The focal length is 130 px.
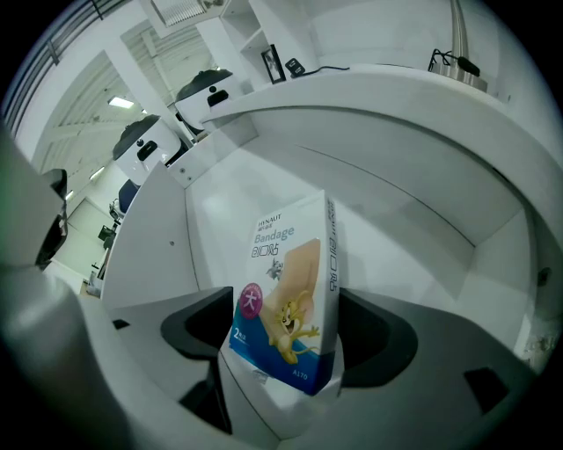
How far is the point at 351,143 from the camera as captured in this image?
0.145m

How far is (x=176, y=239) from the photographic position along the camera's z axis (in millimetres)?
174

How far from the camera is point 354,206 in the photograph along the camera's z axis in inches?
5.52

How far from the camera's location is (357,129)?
0.396 ft

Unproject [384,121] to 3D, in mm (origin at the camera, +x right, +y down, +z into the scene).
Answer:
(99, -98, 87)

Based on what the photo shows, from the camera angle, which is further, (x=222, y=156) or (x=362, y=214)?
(x=222, y=156)

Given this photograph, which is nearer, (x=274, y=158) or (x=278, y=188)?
(x=278, y=188)

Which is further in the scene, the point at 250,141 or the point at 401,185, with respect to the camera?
the point at 250,141

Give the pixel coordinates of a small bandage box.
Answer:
(290, 290)

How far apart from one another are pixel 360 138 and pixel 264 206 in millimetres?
153

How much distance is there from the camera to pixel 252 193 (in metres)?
0.213

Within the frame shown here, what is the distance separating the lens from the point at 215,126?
0.305 meters

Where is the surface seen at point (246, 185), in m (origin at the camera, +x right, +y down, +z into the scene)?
(-0.063, -0.072, 0.233)

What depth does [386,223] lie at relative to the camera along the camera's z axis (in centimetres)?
11.7

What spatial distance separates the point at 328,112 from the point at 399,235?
0.165 m

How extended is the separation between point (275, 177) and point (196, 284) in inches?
7.96

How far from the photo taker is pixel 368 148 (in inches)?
5.09

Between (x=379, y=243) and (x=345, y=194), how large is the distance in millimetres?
72
